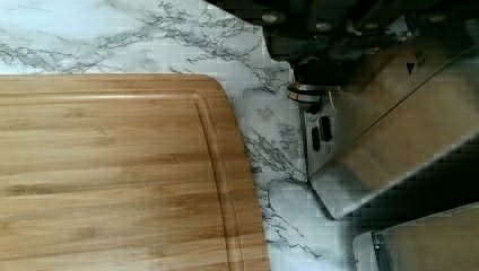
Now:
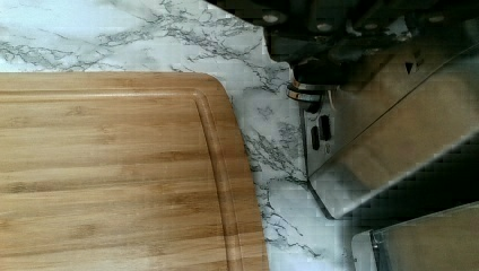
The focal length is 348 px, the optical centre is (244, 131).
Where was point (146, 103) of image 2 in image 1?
[146, 104]
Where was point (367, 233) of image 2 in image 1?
[369, 233]
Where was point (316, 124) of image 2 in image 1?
[317, 125]
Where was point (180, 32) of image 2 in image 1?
[179, 33]
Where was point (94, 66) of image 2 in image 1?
[93, 67]
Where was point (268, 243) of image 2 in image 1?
[269, 244]
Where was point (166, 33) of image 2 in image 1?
[165, 34]
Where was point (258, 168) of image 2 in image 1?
[258, 169]
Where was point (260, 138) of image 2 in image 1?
[260, 139]
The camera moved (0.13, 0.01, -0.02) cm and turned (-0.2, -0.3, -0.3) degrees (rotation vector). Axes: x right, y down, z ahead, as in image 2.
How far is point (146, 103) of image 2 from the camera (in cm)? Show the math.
In image 1: (146, 104)
Lens distortion: small
Corrected for the turn = (146, 104) rotated by (0.2, 0.3, 0.3) degrees = (148, 102)
Disparity in x = 148 - 146 = 2 px, too small to triangulate
Depth by eye ~ 25.2 cm
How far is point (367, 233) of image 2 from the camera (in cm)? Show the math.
In image 1: (369, 233)
Lens distortion: small
Corrected for the turn = (369, 233) rotated by (0.2, 0.3, 0.3) degrees = (370, 233)
Disparity in x = 370 - 367 = 3 px, too small to triangulate
Depth by eye ~ 19.9 cm
